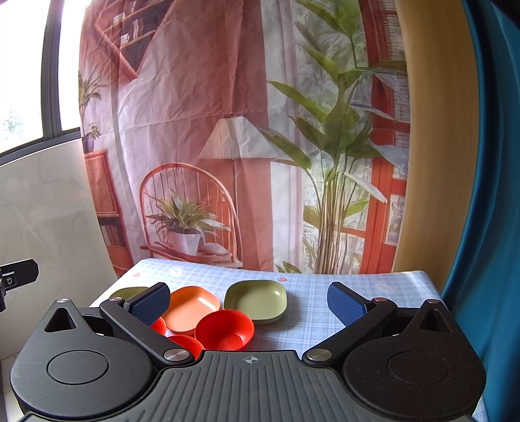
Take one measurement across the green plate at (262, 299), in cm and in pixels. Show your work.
Real size: about 14.9 cm
Opposite edges: (224, 302), (286, 302)
Size in pixels = 286 - 224 = 62 px
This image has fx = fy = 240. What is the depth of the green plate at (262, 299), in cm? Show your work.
Distance = focal length * real size / size in pixels = 240 * 14.9 / 62 = 57.7 cm
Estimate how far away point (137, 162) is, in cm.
81.0
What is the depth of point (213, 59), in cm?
58.2
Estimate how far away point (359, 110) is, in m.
0.527
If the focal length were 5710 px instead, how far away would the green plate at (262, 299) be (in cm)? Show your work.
Distance = focal length * real size / size in pixels = 5710 * 14.9 / 62 = 1372.2 cm
